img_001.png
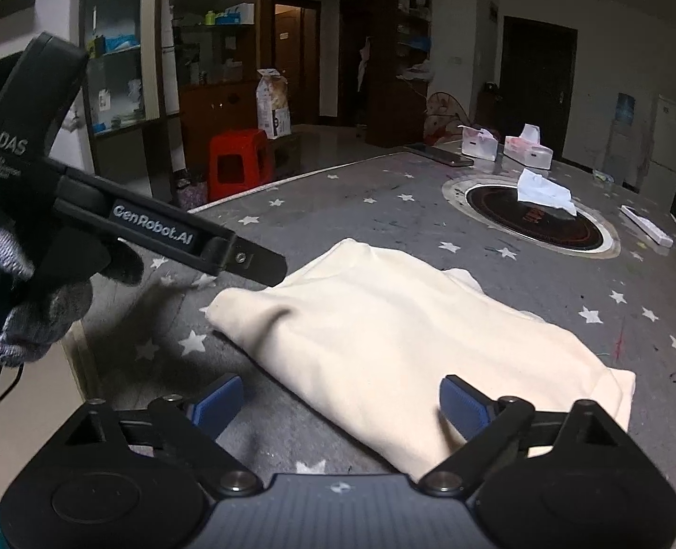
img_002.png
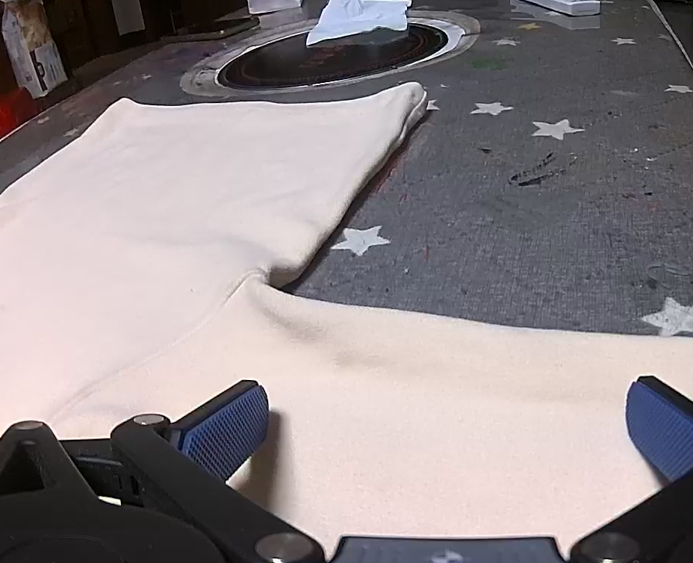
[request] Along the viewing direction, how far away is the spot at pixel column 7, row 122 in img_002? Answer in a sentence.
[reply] That's 172 centimetres.
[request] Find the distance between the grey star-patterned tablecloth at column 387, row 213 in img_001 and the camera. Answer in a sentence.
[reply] Its depth is about 44 centimetres.
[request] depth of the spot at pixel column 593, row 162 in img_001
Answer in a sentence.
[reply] I'd say 357 centimetres.
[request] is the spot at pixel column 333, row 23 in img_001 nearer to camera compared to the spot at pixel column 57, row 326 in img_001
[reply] no
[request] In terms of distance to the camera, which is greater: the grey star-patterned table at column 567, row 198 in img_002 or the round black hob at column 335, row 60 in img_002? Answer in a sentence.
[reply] The round black hob is the farther one.
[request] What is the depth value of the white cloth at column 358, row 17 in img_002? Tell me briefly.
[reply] Depth: 62 centimetres.
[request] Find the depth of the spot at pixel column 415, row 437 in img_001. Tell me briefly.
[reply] Close to 15 centimetres.
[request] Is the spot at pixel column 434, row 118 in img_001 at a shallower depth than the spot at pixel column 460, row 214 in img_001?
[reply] no
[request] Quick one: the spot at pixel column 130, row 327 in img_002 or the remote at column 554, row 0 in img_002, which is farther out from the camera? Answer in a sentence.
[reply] It's the remote at column 554, row 0 in img_002.
